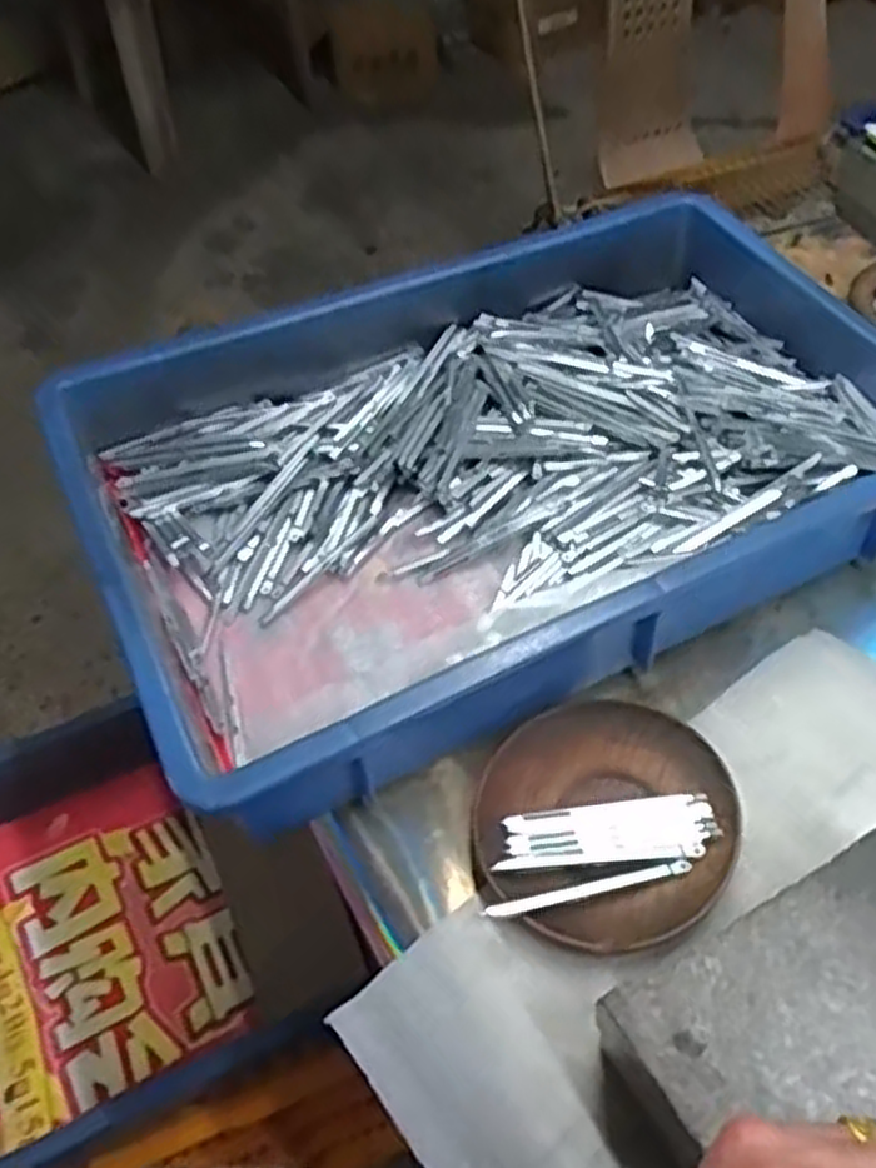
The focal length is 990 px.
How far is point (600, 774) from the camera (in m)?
0.437
